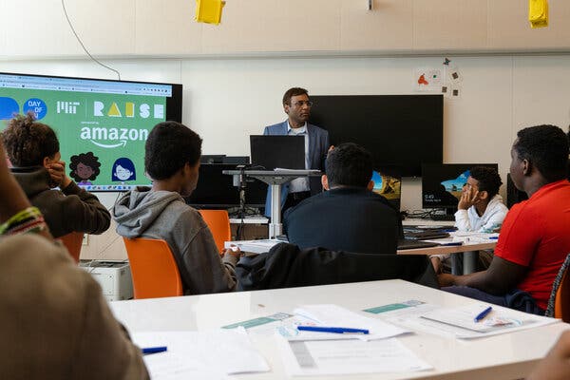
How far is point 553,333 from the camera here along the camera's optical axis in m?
1.06

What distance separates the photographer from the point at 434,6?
17.5 ft

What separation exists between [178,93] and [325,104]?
4.77ft

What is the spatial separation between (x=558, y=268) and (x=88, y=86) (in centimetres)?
453

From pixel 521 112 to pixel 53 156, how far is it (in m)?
4.53

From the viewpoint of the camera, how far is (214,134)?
567cm

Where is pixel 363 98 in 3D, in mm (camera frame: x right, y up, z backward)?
(764, 894, -5449)

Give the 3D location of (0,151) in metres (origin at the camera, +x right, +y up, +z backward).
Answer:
(-0.33, 0.04, -0.65)

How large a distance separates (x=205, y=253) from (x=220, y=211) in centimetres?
166

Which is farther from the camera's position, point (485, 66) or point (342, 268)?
point (485, 66)

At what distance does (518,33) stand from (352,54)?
5.11 feet

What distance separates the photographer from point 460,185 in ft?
15.9

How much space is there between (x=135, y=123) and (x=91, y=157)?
20.4 inches

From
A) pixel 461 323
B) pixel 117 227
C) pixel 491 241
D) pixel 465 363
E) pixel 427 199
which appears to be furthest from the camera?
pixel 427 199

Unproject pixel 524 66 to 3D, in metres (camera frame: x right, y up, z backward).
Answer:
(2.35, 1.21, -5.46)

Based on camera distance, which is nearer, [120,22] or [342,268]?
[342,268]

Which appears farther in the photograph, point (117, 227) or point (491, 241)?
point (491, 241)

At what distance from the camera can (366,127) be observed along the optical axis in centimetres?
546

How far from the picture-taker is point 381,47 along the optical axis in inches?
210

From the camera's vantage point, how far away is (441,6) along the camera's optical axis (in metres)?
5.33

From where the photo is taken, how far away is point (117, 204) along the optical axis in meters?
2.21

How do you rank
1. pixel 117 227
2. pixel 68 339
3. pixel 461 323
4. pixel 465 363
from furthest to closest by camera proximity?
1. pixel 117 227
2. pixel 461 323
3. pixel 465 363
4. pixel 68 339

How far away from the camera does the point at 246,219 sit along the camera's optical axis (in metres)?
4.71
